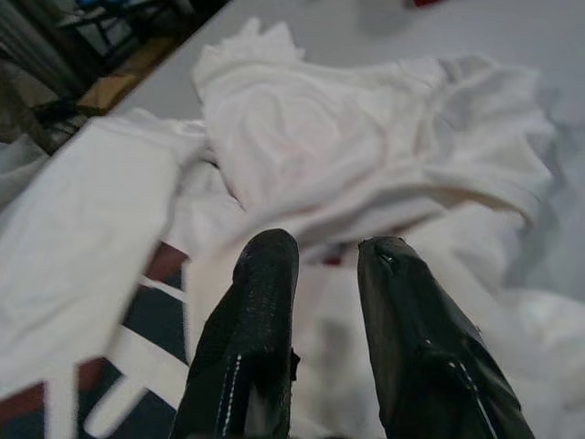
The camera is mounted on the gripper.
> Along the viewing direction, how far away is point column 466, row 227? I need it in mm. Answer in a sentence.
Seen from the camera, point column 466, row 227 lies at a depth of 170 mm.
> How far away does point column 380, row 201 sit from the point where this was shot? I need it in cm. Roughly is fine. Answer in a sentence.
The distance between the lens and point column 380, row 201 is 21 cm.
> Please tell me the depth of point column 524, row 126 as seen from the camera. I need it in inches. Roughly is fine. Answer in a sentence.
The range from the camera to point column 524, row 126 is 8 in.
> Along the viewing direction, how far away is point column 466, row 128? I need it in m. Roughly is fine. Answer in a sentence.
Looking through the camera, point column 466, row 128 is about 0.22 m away.
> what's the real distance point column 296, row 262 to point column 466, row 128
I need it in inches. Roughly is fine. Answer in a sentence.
distance from point column 296, row 262 to point column 466, row 128 is roughly 7 in
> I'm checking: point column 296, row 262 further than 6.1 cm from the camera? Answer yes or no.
Yes
